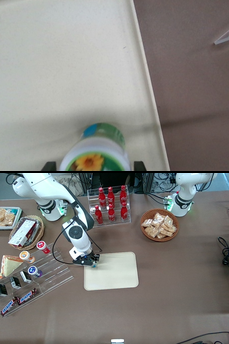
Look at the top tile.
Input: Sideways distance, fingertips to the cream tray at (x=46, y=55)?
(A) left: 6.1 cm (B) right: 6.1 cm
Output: (A)
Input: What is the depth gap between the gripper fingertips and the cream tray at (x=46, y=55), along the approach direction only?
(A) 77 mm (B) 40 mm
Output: (A)
